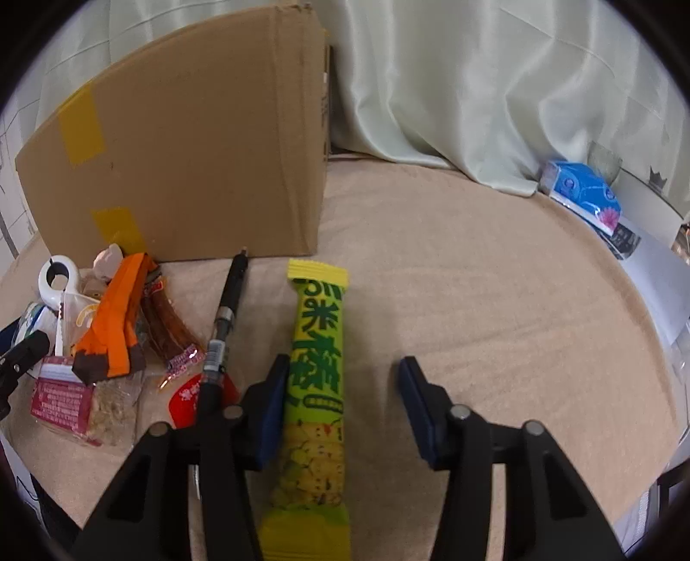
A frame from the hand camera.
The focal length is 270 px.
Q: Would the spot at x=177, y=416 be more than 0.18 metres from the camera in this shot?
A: No.
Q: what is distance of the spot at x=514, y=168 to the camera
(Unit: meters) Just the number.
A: 0.357
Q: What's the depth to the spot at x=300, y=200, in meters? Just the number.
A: 0.152
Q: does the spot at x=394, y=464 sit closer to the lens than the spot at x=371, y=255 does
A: Yes.
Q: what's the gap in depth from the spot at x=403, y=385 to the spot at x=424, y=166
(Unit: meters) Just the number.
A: 0.204
